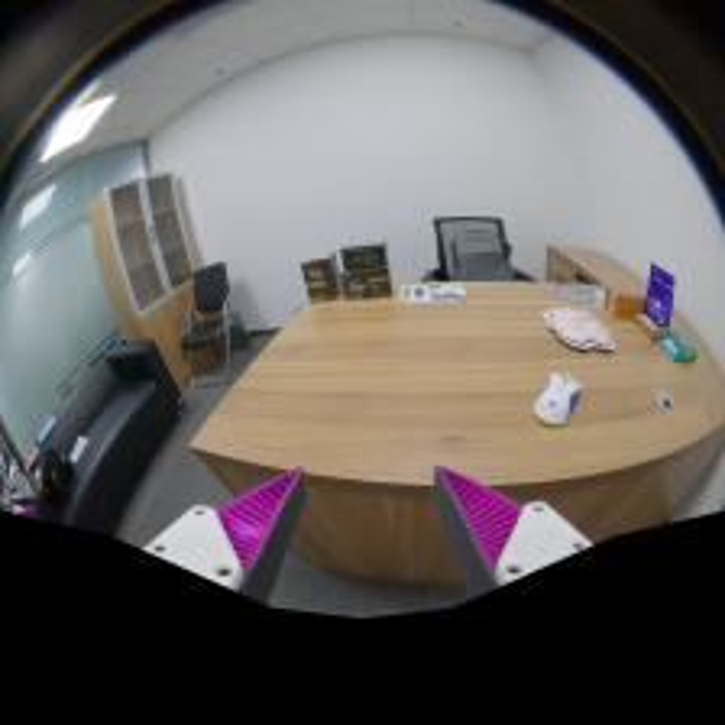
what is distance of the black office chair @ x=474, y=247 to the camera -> Around 134.2cm.
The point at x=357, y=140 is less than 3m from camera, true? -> Yes.
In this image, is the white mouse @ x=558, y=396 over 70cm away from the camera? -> No.
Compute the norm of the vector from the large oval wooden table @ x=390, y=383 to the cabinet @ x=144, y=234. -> It comes to 228.0cm.
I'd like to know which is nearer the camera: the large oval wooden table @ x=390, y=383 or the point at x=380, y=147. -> Looks like the large oval wooden table @ x=390, y=383.
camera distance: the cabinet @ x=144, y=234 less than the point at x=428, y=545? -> No.
